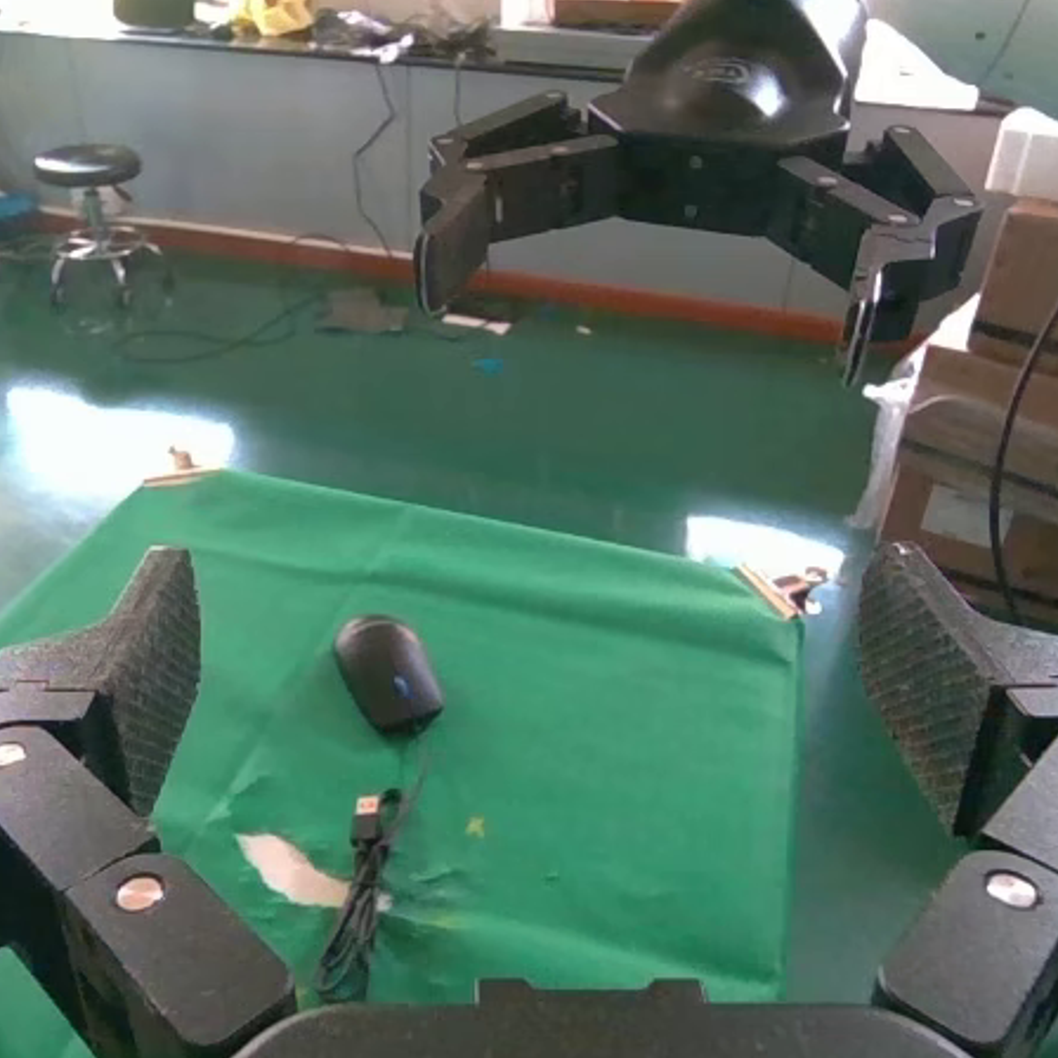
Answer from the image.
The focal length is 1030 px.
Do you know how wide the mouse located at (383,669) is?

5.8 centimeters or so.

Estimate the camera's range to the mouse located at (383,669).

Looks like 68.5 centimeters.

